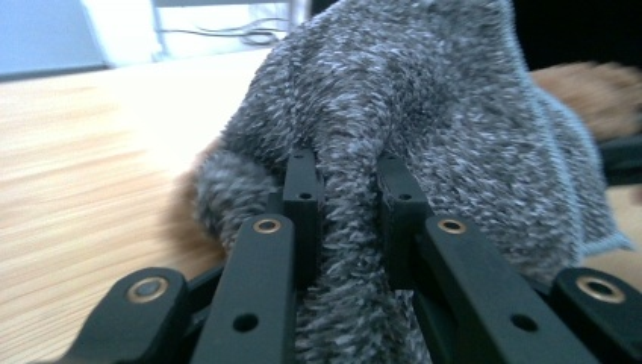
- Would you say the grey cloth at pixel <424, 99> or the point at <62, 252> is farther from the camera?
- The point at <62, 252>
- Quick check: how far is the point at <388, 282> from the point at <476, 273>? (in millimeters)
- 31 mm
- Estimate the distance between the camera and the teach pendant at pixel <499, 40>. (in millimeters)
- I can't answer that: there isn't a teach pendant in the photo.
